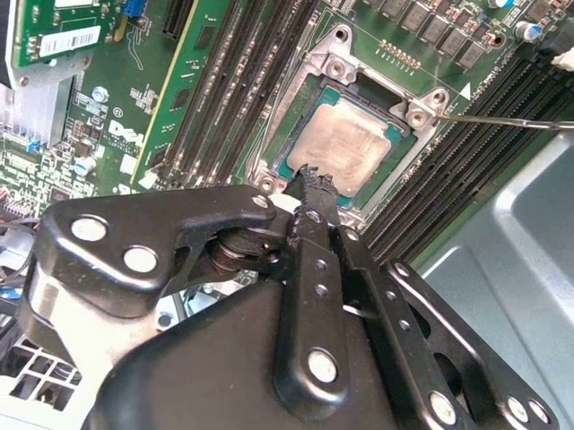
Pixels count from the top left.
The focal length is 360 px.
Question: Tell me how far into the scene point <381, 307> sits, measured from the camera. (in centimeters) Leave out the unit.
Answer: 8.7

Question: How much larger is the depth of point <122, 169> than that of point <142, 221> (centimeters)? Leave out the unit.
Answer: 13.0

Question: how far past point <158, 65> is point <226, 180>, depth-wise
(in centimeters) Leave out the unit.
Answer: 3.0

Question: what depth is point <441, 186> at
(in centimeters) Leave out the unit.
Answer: 19.4

